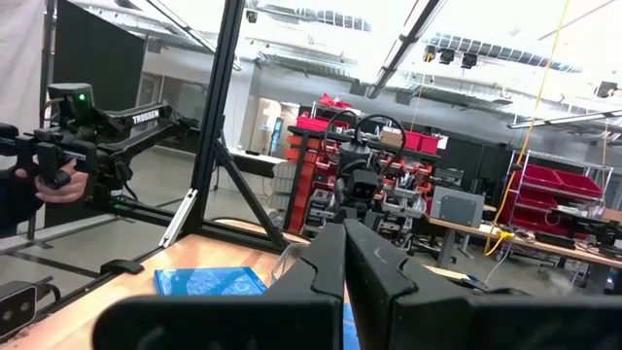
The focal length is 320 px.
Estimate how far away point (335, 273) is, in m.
0.067
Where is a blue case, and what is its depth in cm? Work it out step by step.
Location: (212, 281)
Opposite edges: (155, 281), (260, 281)
Apparent size = 260 - 155 = 105 px
Actual size ≈ 17.0 cm
Depth = focal length · actual size / apparent size = 320 · 17.0 / 105 = 51.8 cm
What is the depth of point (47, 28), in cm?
207.3
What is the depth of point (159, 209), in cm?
80.7
